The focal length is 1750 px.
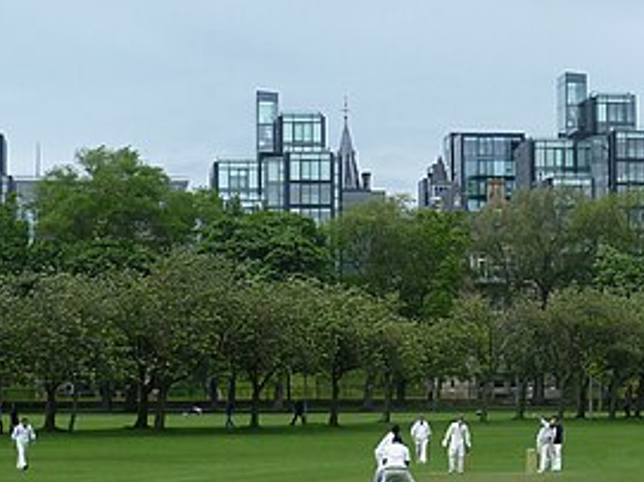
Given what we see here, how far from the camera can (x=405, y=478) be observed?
119 feet

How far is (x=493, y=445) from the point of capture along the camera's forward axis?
6842cm

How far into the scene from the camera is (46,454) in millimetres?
63425

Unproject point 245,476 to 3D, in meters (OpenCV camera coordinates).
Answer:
(-2.03, 6.36, 47.45)

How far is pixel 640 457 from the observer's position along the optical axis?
187 feet

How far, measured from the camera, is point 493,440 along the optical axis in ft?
240

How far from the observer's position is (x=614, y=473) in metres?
47.2

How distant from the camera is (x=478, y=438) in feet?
249

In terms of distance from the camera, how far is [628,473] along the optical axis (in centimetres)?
4706

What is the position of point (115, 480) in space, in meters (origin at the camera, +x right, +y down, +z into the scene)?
(-5.39, 6.30, 46.40)

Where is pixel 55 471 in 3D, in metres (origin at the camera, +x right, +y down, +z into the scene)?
(-7.73, 6.74, 51.77)

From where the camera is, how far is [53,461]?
57.9m
